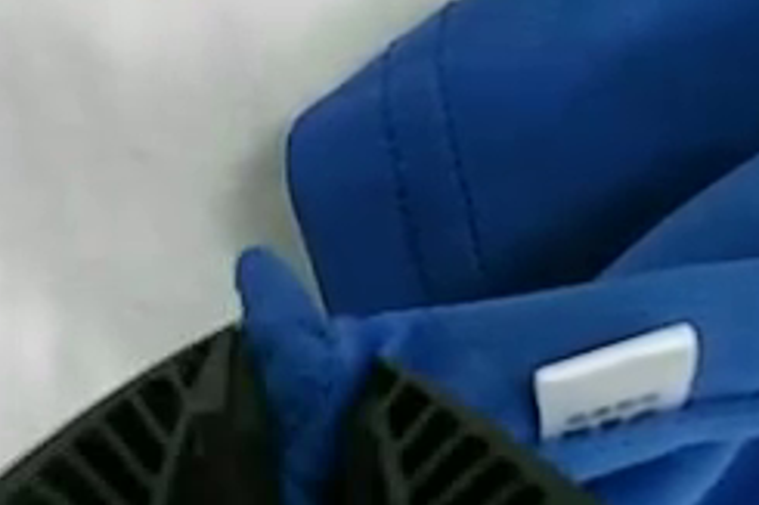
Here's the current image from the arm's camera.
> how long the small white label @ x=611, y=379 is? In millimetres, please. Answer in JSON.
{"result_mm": 17}
